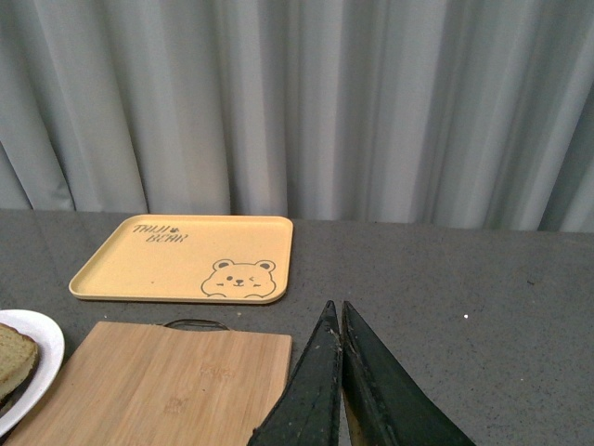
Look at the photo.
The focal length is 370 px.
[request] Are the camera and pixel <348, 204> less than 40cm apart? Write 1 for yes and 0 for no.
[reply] 0
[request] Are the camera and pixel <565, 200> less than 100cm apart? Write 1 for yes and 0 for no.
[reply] 1
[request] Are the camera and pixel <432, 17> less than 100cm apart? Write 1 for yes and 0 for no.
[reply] 1
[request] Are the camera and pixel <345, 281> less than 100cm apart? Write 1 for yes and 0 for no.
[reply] 1
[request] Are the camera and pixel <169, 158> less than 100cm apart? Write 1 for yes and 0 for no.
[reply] 1
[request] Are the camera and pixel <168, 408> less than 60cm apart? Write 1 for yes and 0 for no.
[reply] 1
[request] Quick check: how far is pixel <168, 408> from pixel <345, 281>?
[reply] Between pixel <168, 408> and pixel <345, 281>, the distance is 29.4cm.
